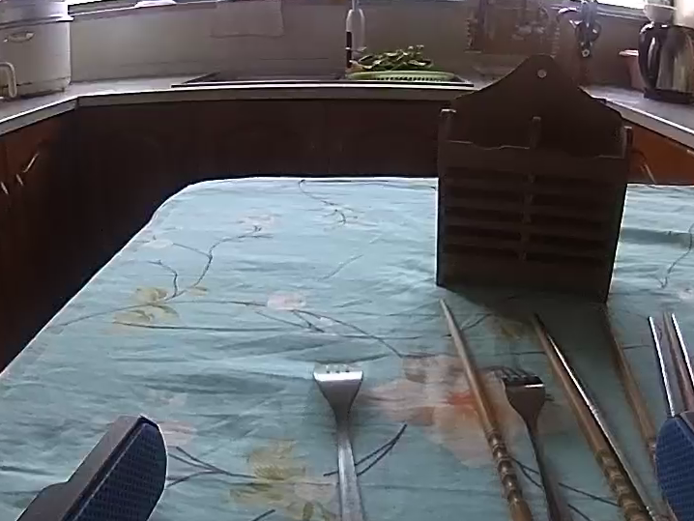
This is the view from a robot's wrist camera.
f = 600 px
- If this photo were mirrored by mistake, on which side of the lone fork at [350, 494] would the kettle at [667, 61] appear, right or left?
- Left
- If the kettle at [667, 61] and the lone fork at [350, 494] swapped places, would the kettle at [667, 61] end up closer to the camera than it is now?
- Yes
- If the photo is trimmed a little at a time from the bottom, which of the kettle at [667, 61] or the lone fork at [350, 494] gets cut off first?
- The lone fork
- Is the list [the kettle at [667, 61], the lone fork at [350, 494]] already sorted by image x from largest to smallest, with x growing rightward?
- Yes
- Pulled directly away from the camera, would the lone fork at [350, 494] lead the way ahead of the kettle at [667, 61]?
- No
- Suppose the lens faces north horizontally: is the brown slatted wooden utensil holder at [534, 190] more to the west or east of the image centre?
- East
